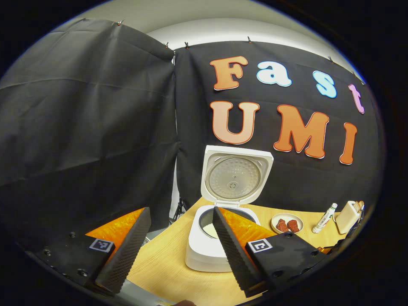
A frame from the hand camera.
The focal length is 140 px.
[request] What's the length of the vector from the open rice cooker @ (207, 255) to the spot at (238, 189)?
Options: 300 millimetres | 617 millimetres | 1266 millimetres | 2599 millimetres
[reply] 300 millimetres
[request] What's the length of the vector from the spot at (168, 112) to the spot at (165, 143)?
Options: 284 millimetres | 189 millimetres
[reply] 284 millimetres
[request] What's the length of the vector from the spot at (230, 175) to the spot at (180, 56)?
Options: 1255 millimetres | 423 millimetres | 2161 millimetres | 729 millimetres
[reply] 1255 millimetres
